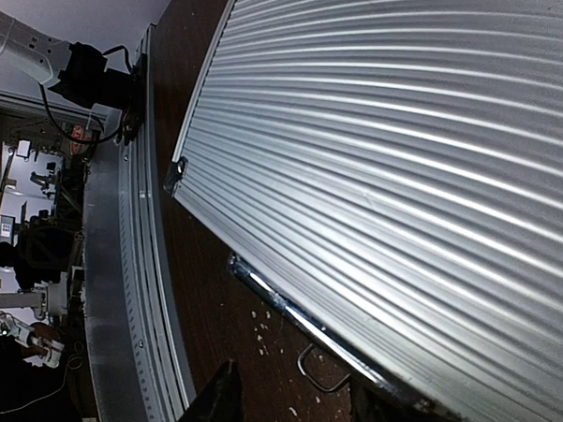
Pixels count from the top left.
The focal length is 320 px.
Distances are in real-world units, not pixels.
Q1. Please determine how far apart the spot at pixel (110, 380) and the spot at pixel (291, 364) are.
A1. 47.3 cm

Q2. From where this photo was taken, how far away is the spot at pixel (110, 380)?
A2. 44.7 cm

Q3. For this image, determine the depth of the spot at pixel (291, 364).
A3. 15.6 cm

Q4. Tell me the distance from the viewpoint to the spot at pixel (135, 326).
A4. 34.1 cm

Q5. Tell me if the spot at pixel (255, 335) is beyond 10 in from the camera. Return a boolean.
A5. false

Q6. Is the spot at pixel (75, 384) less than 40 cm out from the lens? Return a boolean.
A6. false

